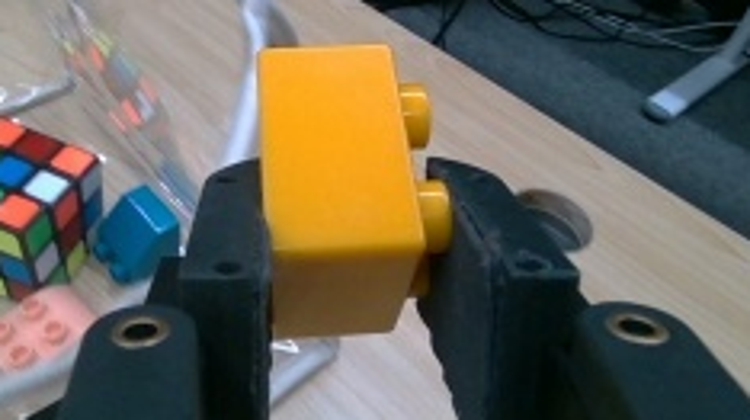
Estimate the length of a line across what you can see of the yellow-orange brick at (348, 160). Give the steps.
True span ≈ 4.0 cm
Endpoints: (340, 47), (362, 331)
Span in the image = √((362 − 340)² + (331 − 47)²) = 285 px
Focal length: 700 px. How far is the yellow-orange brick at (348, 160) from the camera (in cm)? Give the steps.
Depth = focal length × true span ÷ span in the image = 700 × 4.0 ÷ 285 = 9.8 cm
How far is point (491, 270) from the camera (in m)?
0.07
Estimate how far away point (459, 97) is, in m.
0.48
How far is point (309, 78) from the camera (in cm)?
9.6
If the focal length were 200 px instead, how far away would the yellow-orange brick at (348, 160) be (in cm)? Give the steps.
Depth = focal length × true span ÷ span in the image = 200 × 4.0 ÷ 285 = 2.8 cm
